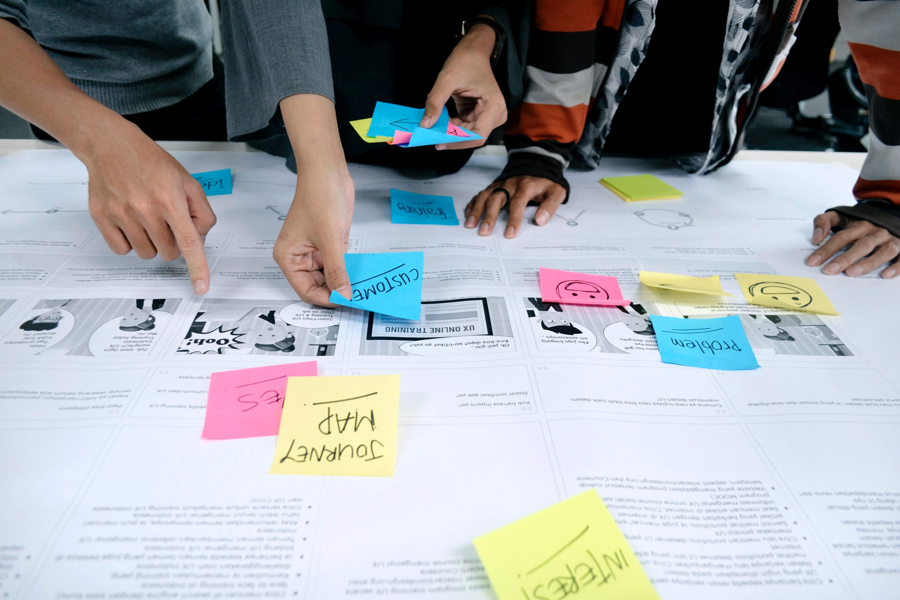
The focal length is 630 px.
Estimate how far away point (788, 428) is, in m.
0.39
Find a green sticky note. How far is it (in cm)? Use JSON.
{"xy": [640, 188], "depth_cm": 68.1}
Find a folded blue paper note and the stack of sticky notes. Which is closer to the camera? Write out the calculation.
Folded blue paper note: at (704, 343), depth: about 44.7 cm
Stack of sticky notes: at (409, 128), depth: about 53.3 cm
Depths: 44.7 < 53.3
Closer: folded blue paper note
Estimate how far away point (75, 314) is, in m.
0.45
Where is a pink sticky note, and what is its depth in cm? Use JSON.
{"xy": [249, 400], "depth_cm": 38.3}
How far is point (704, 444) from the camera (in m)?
0.37
